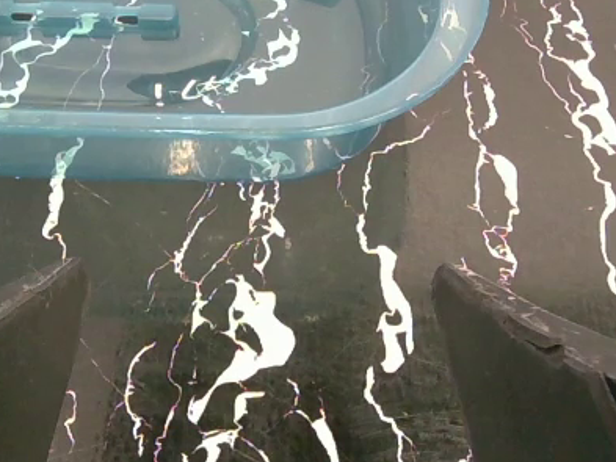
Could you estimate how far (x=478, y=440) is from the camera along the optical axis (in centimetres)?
12.8

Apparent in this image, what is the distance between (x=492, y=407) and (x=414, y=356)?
11.4cm

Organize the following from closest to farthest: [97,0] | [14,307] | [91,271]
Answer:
1. [14,307]
2. [91,271]
3. [97,0]

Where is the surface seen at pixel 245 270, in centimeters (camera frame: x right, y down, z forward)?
(-2.6, 1.6, 24.7)

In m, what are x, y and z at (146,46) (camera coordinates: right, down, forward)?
(-0.082, -0.094, 0.303)

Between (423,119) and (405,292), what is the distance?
89mm

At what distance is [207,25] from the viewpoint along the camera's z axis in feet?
1.024

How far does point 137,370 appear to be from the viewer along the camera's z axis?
22.6 centimetres

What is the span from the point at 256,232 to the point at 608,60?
0.203 meters

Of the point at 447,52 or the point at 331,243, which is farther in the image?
the point at 331,243

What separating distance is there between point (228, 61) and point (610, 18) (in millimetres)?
205

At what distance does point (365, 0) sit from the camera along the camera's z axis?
1.071ft

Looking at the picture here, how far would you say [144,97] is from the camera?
0.288 m

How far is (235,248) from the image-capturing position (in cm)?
25.2

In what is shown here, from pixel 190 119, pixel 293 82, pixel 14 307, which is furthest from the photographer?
pixel 293 82

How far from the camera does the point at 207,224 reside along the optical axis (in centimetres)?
25.7

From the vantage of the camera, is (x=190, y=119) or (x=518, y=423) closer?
(x=518, y=423)

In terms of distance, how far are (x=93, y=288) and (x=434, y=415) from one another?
0.139 m

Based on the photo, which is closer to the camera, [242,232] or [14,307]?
[14,307]

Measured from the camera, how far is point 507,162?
11.01 inches

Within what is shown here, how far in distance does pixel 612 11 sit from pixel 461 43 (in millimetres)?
180

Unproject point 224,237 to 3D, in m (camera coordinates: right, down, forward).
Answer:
(-0.035, 0.002, 0.254)

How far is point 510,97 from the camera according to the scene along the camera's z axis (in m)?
0.298
